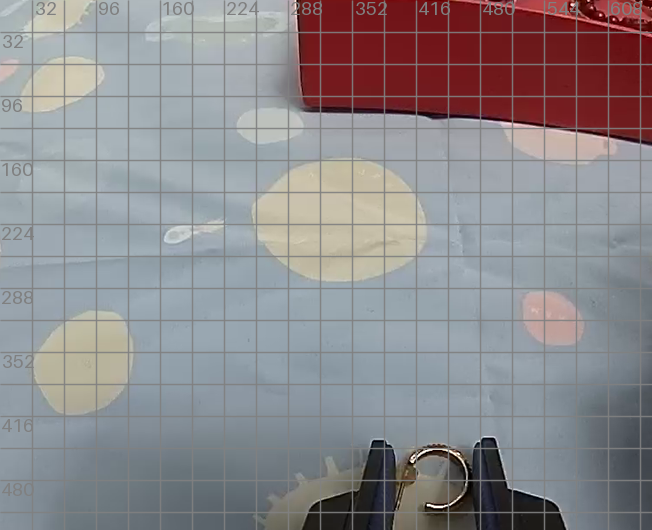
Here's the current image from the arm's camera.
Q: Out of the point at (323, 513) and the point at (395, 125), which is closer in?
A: the point at (323, 513)
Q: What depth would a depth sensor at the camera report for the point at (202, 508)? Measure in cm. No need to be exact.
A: 12 centimetres
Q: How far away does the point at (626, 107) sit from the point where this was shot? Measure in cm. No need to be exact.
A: 17 centimetres
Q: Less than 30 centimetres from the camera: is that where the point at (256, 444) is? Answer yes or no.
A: yes
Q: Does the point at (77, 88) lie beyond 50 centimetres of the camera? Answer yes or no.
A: no
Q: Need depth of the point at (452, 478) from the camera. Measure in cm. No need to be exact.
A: 12 centimetres
